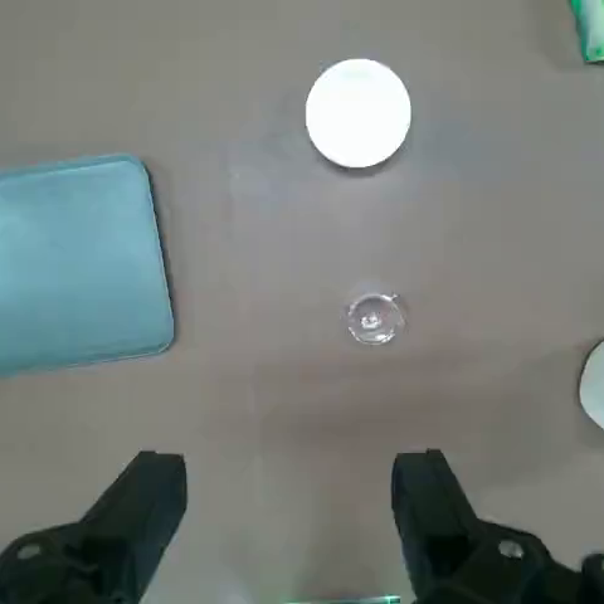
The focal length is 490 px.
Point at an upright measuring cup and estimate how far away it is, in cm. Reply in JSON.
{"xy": [375, 317], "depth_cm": 62.4}
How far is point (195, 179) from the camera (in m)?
0.604
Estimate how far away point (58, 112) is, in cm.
59.4
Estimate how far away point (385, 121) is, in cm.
55.9
